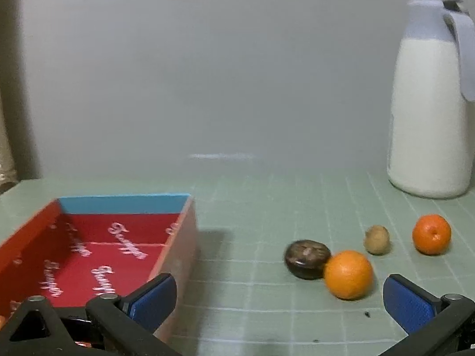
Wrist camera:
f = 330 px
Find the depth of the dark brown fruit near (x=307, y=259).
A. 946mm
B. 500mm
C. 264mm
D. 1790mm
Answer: C.
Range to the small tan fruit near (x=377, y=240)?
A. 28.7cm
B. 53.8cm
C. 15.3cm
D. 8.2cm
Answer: A.
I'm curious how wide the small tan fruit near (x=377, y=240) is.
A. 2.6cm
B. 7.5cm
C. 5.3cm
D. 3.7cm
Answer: A.
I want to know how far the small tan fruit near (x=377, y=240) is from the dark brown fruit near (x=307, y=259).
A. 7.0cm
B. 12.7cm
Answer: A.
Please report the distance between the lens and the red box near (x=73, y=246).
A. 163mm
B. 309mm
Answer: B.
